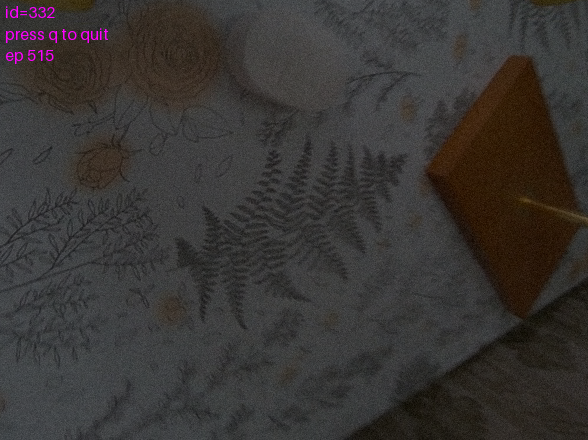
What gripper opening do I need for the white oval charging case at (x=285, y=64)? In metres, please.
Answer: 0.042 m
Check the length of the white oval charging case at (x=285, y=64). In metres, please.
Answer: 0.060 m
